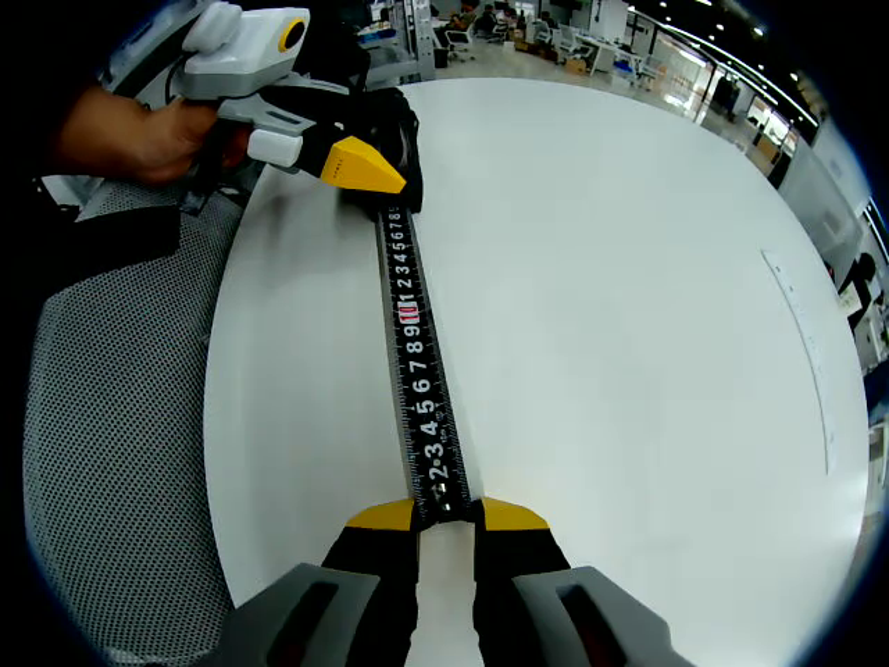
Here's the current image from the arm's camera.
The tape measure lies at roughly five inches from the camera.
